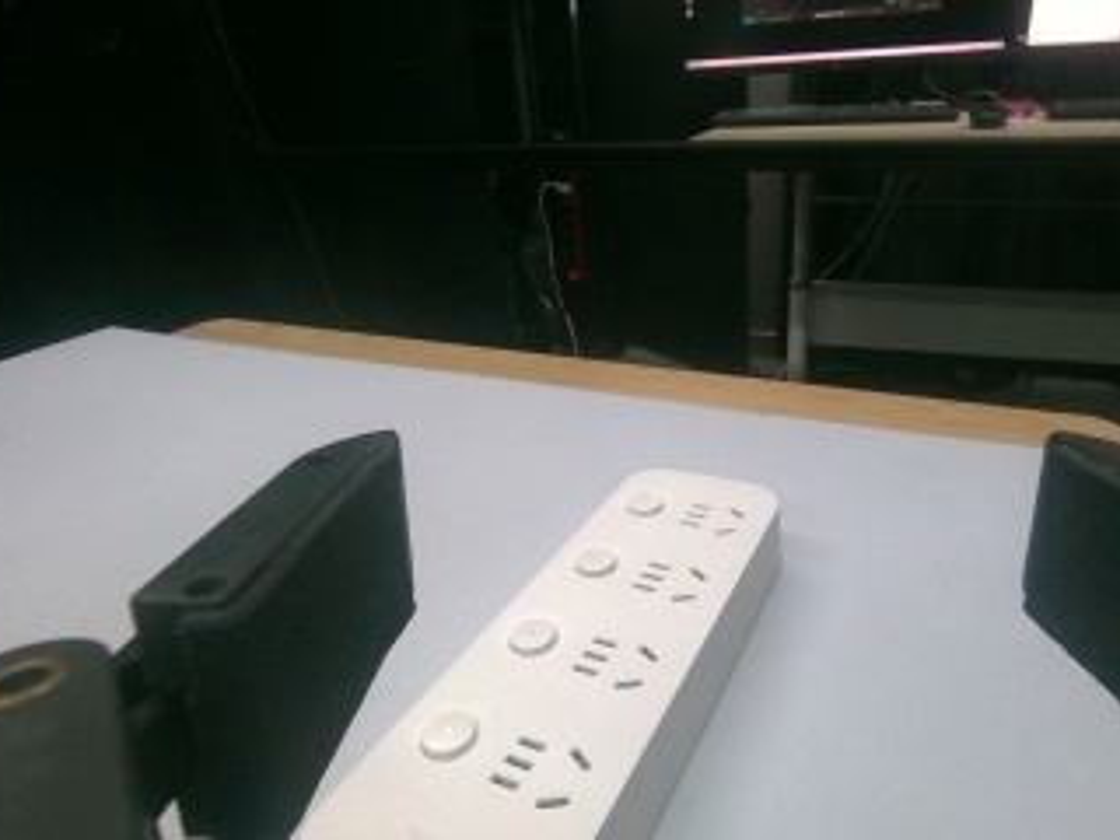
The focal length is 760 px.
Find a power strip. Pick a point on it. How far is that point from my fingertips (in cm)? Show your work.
Where the fingertips would meet: at (692, 464), depth: about 11.2 cm
Power strip: at (537, 747), depth: about 20.3 cm
Ahead = object depth - fingertip depth = 20.3 - 11.2 = 9.1 cm
Right of the fingertips: about -3.4 cm
Down from the fingertips: about 8.1 cm
Distance = sqrt(ahead^2 + right^2 + down^2) = sqrt(9.1^2 + (-3.4)^2 + 8.1^2) = 12.6 cm
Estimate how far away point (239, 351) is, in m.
0.619
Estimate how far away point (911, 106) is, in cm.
146.4
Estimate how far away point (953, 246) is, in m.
2.037
